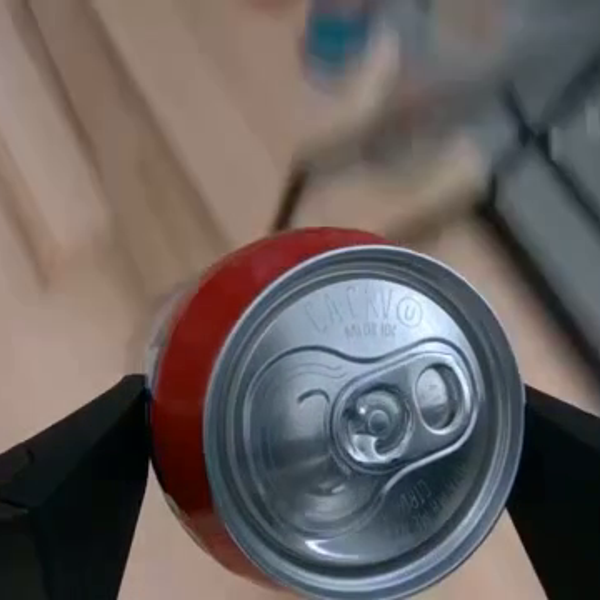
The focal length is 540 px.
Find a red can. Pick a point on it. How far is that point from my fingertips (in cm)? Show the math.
Where the fingertips would meet: pixel (326, 394), depth ≈ 10.9 cm
Red can: pixel (335, 384), depth ≈ 8.2 cm
Forward = object depth - fingertip depth = 8.2 - 10.9 = -2.7 cm
Right of the fingertips ≈ -0.1 cm
Down from the fingertips ≈ -0.6 cm
Distance = sqrt(forward^2 + right^2 + down^2) = sqrt((-2.7)^2 + (-0.1)^2 + (-0.6)^2) = 2.8 cm
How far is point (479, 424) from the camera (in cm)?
8.7
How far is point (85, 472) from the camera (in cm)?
7.3
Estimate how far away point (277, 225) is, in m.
0.352
